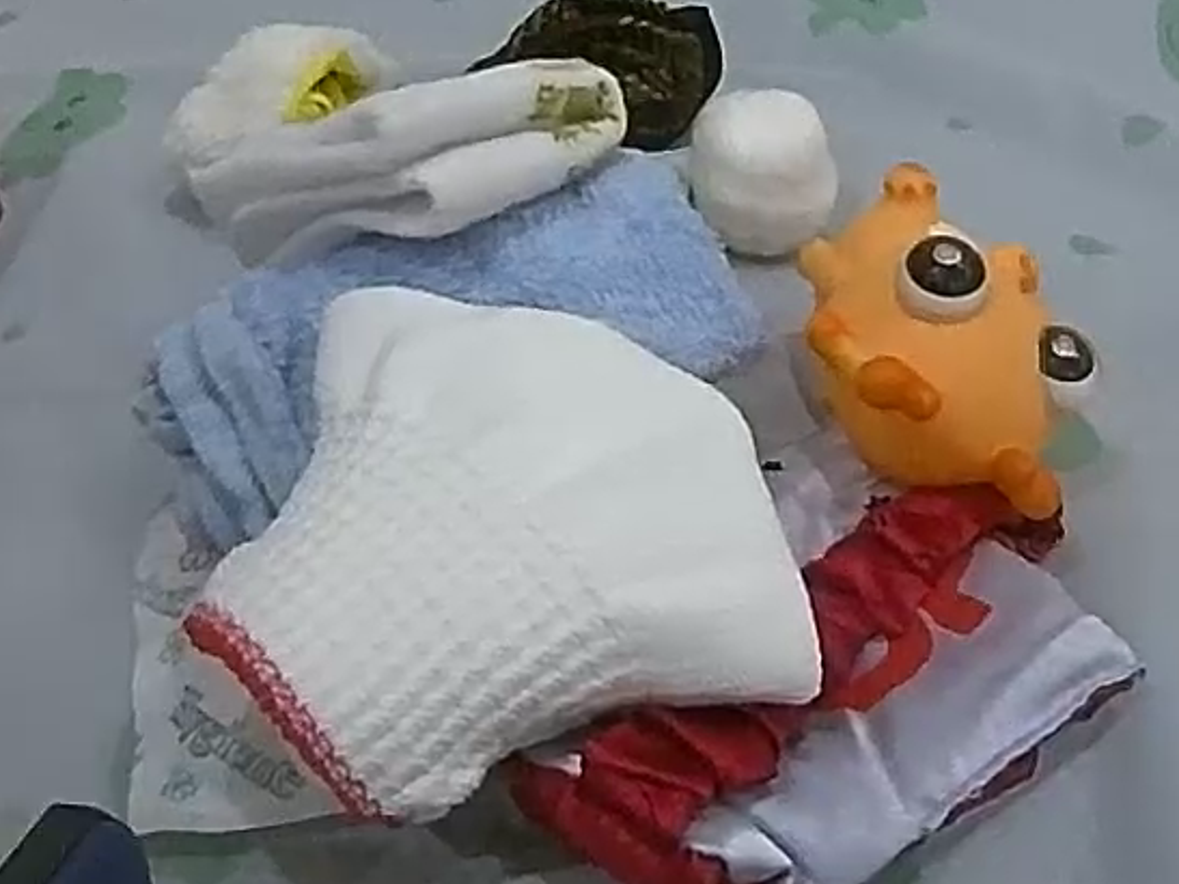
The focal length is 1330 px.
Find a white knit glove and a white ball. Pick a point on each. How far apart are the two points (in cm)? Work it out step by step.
White knit glove: pixel (529, 535), depth ≈ 19.2 cm
White ball: pixel (757, 167), depth ≈ 32.2 cm
Offset across the image ≈ 8.8 cm
Depth offset = 32.2 − 19.2 = 13.0 cm
Distance = √(offset across the image² + depth offset²) = √(8.8² + 13.0²) = 15.7 cm
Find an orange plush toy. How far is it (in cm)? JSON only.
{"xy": [936, 352], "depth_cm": 23.6}
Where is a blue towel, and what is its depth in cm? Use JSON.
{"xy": [626, 255], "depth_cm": 25.2}
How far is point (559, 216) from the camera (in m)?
0.25
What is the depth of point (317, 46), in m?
0.34
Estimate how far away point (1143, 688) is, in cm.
24.4
